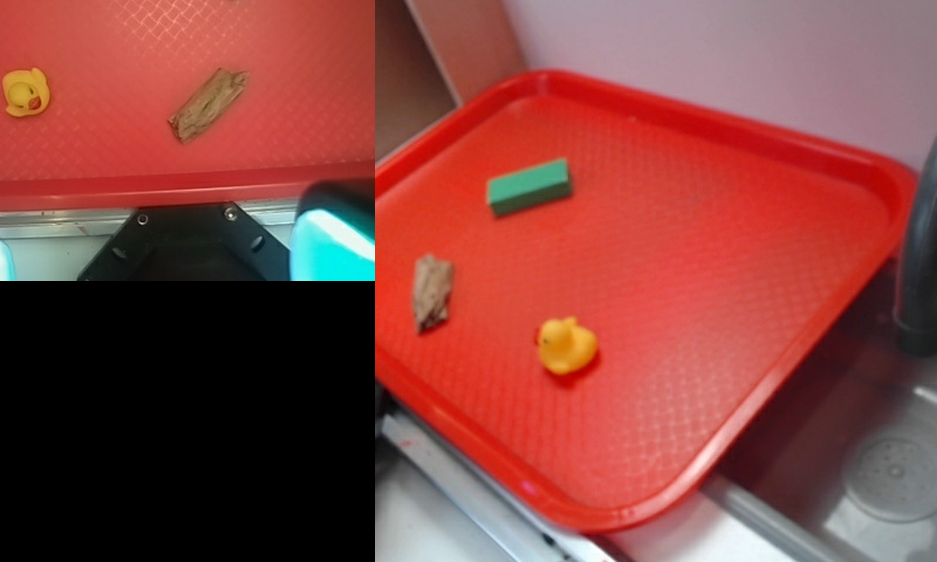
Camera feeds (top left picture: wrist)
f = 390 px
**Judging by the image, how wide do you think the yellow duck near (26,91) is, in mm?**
about 31 millimeters

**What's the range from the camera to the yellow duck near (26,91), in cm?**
about 26.3 centimeters

